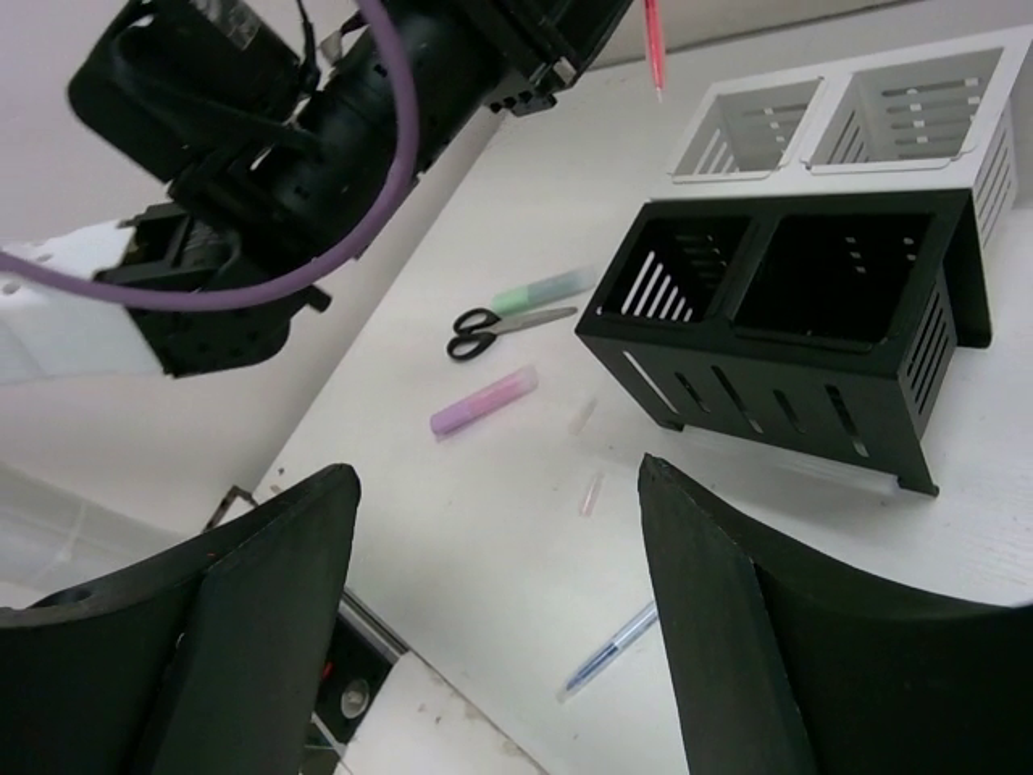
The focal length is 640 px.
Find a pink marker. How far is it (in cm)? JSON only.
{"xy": [514, 386], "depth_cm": 59.2}
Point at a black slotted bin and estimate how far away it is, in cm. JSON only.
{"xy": [859, 281], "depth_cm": 36.4}
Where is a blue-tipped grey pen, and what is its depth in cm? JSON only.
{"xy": [633, 630], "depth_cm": 41.0}
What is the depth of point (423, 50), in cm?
25.2
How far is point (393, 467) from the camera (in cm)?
65.4
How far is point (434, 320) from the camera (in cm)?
75.1
